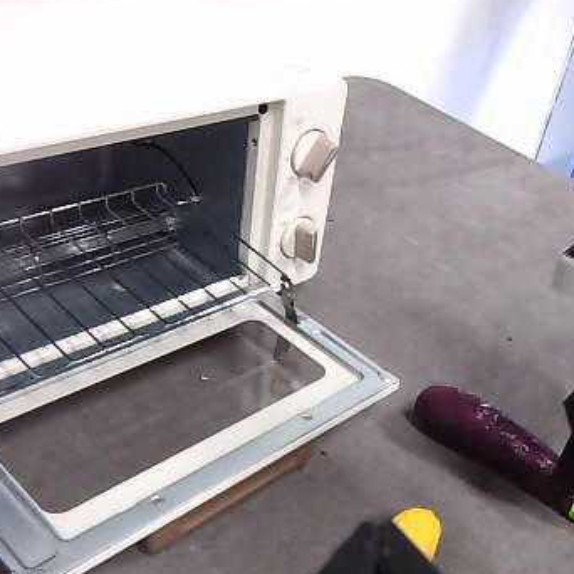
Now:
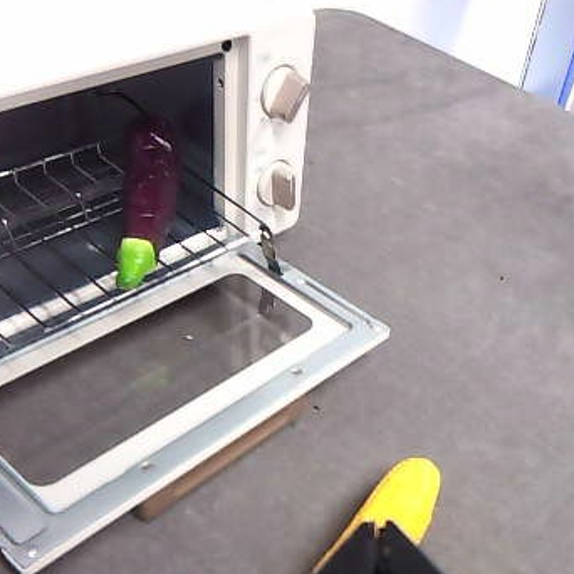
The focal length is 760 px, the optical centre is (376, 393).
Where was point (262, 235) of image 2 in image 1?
[282, 285]
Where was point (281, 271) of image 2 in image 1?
[297, 320]
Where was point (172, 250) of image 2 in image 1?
[195, 295]
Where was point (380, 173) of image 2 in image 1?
[396, 233]
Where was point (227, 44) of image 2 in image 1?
[263, 107]
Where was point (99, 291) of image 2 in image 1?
[124, 328]
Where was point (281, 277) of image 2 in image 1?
[297, 326]
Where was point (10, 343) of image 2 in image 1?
[36, 373]
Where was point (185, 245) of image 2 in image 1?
[208, 290]
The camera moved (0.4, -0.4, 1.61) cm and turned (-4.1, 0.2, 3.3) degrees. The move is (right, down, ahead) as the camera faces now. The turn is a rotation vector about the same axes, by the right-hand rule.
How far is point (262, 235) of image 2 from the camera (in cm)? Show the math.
Match in image 1: (282, 285)
Lens distortion: small
Without the rotation = (282, 285) rotated by (4.1, -0.2, -3.3) degrees = (270, 235)
Disparity in x = 270 - 262 = 8 px, too small to triangulate
Estimated depth ≈ 60.3 cm
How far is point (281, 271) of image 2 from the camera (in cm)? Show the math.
Match in image 1: (297, 320)
Lens distortion: small
Without the rotation = (297, 320) rotated by (4.1, -0.2, -3.3) degrees = (288, 269)
Disparity in x = 288 - 281 = 7 px, too small to triangulate
Estimated depth ≈ 58.2 cm
